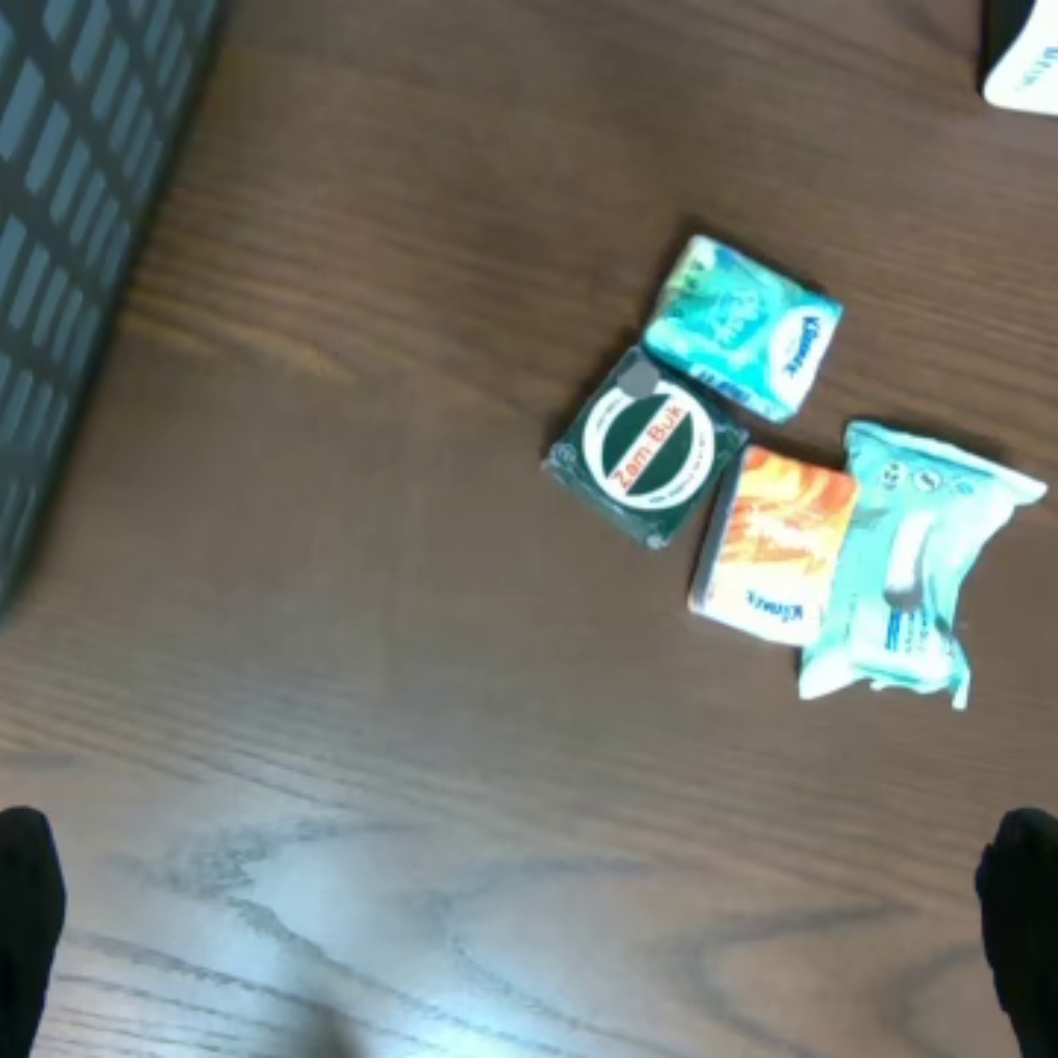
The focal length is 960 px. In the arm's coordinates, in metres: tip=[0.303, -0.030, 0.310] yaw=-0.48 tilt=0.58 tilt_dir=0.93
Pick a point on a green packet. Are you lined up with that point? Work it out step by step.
Green packet: at (645, 451)
Spot straight below the gripper: (433, 689)
Offset right in the picture ≈ 0.086 m
Offset up in the picture ≈ 0.101 m
Picture right, in the arm's axes = (cos(yaw), sin(yaw)) = (cos(-0.48), sin(-0.48)) = (0.887, -0.462)
Picture up, in the arm's axes = (-sin(yaw), cos(yaw)) = (0.462, 0.887)
Move = offset right × picture right + offset up × picture up = 0.086 × (0.887, -0.462) + 0.101 × (0.462, 0.887) = (0.123, 0.050) m
New position = tip + move = (0.303, -0.030) + (0.123, 0.050) = (0.426, 0.020) m
Distance to move = √(0.123² + 0.050²) = 0.133 m
Lined up (within 0.02 m)? 0.133 ≥ 0.02, so no
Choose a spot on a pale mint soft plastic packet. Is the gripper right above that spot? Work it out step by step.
Pale mint soft plastic packet: at (938, 498)
Spot straight below the gripper: (433, 689)
Offset right in the picture ≈ 0.208 m
Offset up in the picture ≈ 0.083 m
Picture right, in the arm's axes = (cos(yaw), sin(yaw)) = (cos(-0.48), sin(-0.48)) = (0.887, -0.462)
Picture up, in the arm's axes = (-sin(yaw), cos(yaw)) = (0.462, 0.887)
Move = offset right × picture right + offset up × picture up = 0.208 × (0.887, -0.462) + 0.083 × (0.462, 0.887) = (0.223, -0.022) m
New position = tip + move = (0.303, -0.030) + (0.223, -0.022) = (0.526, -0.052) m
Distance to move = √(0.223² + (-0.022)²) = 0.224 m
Lined up (within 0.02 m)? 0.224 ≥ 0.02, so no
